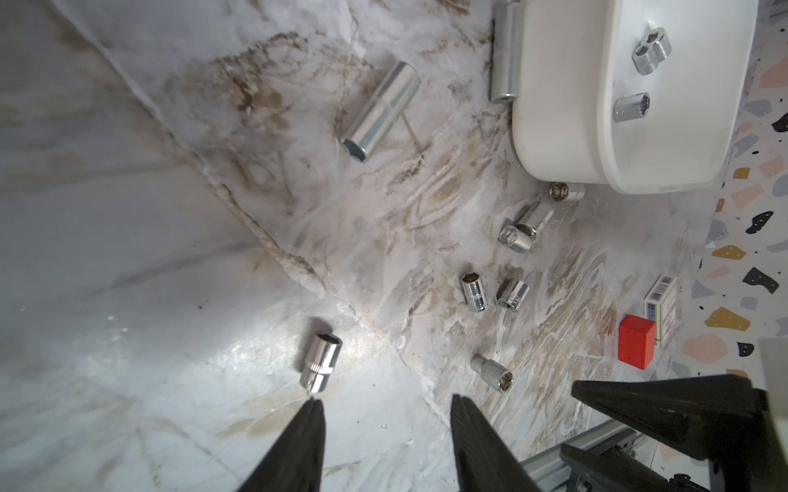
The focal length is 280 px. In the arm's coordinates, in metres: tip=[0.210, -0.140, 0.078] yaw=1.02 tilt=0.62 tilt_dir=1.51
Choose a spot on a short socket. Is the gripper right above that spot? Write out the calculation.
Short socket: pixel (321, 361)
Going straight down, the gripper lands at: (332, 344)
Offset right in the image ≈ -0.007 m
Offset up in the image ≈ -0.006 m
Image right, in the arm's axes = (cos(yaw), sin(yaw)) = (cos(1.02), sin(1.02)) = (0.523, 0.852)
Image up, in the arm's axes = (-sin(yaw), cos(yaw)) = (-0.852, 0.523)
Move = offset right × image right + offset up × image up = -0.007 × (0.523, 0.852) + (-0.006) × (-0.852, 0.523) = (0.001, -0.009) m
New position = tip + move = (0.210, -0.140) + (0.001, -0.009) = (0.211, -0.149) m
Distance to move = √(0.001² + (-0.009)²) = 0.009 m
Lined up (within 0.02 m)? 0.009 < 0.02, so yes
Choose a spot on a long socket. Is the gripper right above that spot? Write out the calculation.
Long socket: pixel (505, 56)
Going straight down, the gripper lands at: (332, 344)
Offset right in the image ≈ 0.116 m
Offset up in the image ≈ 0.149 m
Image right, in the arm's axes = (cos(yaw), sin(yaw)) = (cos(1.02), sin(1.02)) = (0.523, 0.852)
Image up, in the arm's axes = (-sin(yaw), cos(yaw)) = (-0.852, 0.523)
Move = offset right × image right + offset up × image up = 0.116 × (0.523, 0.852) + 0.149 × (-0.852, 0.523) = (-0.066, 0.177) m
New position = tip + move = (0.210, -0.140) + (-0.066, 0.177) = (0.144, 0.037) m
Distance to move = √((-0.066)² + 0.177²) = 0.189 m
Lined up (within 0.02 m)? 0.189 ≥ 0.02, so no
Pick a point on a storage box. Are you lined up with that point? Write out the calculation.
Storage box: pixel (563, 128)
Going straight down, the gripper lands at: (332, 344)
Offset right in the image ≈ 0.131 m
Offset up in the image ≈ 0.105 m
Image right, in the arm's axes = (cos(yaw), sin(yaw)) = (cos(1.02), sin(1.02)) = (0.523, 0.852)
Image up, in the arm's axes = (-sin(yaw), cos(yaw)) = (-0.852, 0.523)
Move = offset right × image right + offset up × image up = 0.131 × (0.523, 0.852) + 0.105 × (-0.852, 0.523) = (-0.021, 0.167) m
New position = tip + move = (0.210, -0.140) + (-0.021, 0.167) = (0.189, 0.027) m
Distance to move = √((-0.021)² + 0.167²) = 0.168 m
Lined up (within 0.02 m)? 0.168 ≥ 0.02, so no
